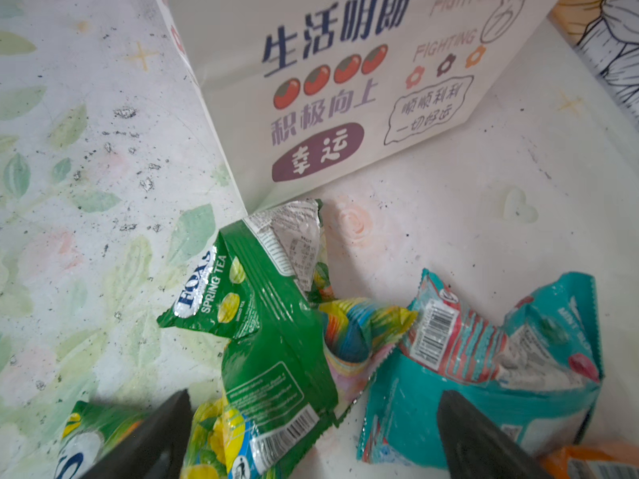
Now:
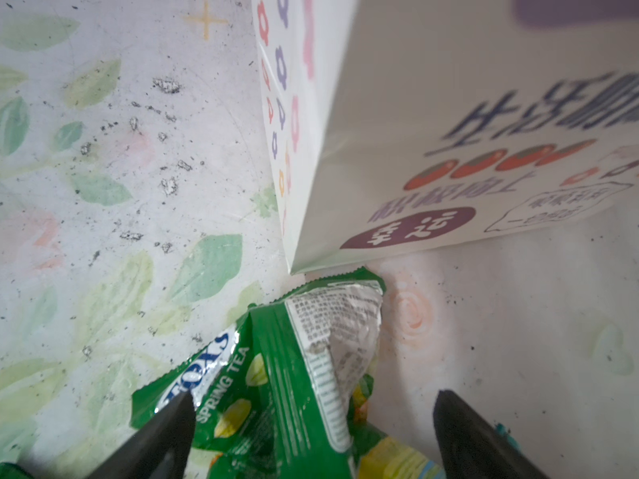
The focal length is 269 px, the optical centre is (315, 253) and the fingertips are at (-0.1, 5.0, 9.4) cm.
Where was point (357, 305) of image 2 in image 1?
[295, 210]
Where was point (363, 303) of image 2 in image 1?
[301, 209]
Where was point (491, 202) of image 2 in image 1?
[366, 114]
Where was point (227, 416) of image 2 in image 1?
[223, 306]
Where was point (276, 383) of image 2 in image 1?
[249, 269]
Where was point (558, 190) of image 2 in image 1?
[412, 93]
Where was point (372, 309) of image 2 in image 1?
[309, 214]
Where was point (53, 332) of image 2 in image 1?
[90, 309]
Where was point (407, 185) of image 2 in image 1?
[276, 104]
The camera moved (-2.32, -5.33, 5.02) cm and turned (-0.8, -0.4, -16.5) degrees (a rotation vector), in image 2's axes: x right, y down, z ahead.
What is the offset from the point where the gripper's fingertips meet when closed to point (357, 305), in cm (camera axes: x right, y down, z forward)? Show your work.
Match in image 1: (295, 210)
Lens distortion: small
Without the rotation = (295, 210) rotated by (0.8, 0.4, 16.5) degrees = (310, 203)
Shift in y = 203 − 305 = -102 px
Pixels from centre = 203 − 253 = -50 px
Depth = (focal length × move down − pixels from centre × move ahead) ÷ shift = (269 × (-5.33) − (-50) × 5.02) ÷ (-102) = (-1433.77 − (-251)) ÷ (-102) = -1182.77 ÷ (-102) = 11.6 cm
Right of the camera = (x − centre x) × depth ÷ focal length = (357 − 315) × 11.6 ÷ 269 = 1.8 cm
Down from the camera = (y − centre y) × depth ÷ focal length = (305 − 253) × 11.6 ÷ 269 = 2.2 cm
From the fingertips = (right, down, depth) − fingertips = (1.8, 2.2, 11.6) − (-0.1, 5.0, 9.4) = (1.9, -2.8, 2.2) cm
Would the fingertips close on that exact spot? no
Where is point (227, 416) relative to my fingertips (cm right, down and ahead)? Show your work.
Match in image 1: (223, 306)
Lens distortion: small
Without the rotation = (223, 306) rotated by (0.8, 0.4, 16.5) degrees = (215, 274)
Shift in y = 274 − 416 = -142 px
Pixels from centre = 274 − 253 = 21 px
Depth = (focal length × move down − pixels from centre × move ahead) ÷ shift = (269 × (-5.33) − 21 × 5.02) ÷ (-142) = (-1433.77 − 105.42) ÷ (-142) = -1539.19 ÷ (-142) = 10.8 cm
Right of the camera ≈ -3.5 cm
Down from the camera ≈ 6.1 cm
From the fingertips = (right, down, depth) − fingertips = (-3.5, 6.1, 10.8) − (-0.1, 5.0, 9.4) = (-3.4, 1.1, 1.4) cm
Would the fingertips close on that exact spot? maybe
